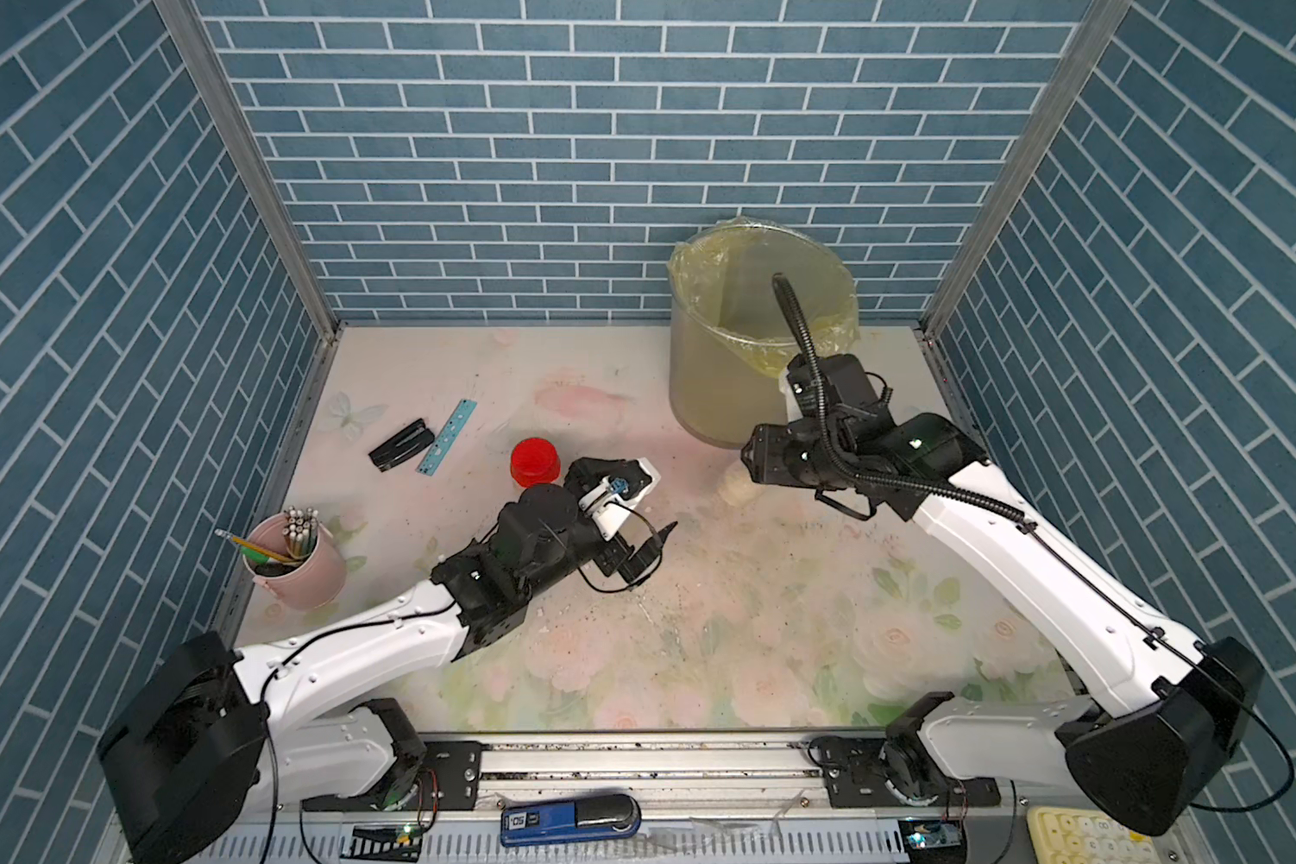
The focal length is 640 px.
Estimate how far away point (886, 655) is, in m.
0.86
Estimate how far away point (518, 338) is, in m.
1.23
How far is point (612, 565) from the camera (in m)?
0.70
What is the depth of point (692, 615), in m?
0.88
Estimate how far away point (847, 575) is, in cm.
92.2
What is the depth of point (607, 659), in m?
0.84
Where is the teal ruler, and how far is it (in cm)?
(450, 432), 107.4 cm
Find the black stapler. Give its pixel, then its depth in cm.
(412, 439), 103.0 cm
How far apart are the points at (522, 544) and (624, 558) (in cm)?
14.8
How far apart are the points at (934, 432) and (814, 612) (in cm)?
45.1
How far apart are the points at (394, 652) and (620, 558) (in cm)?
25.4
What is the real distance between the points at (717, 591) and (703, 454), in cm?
23.0
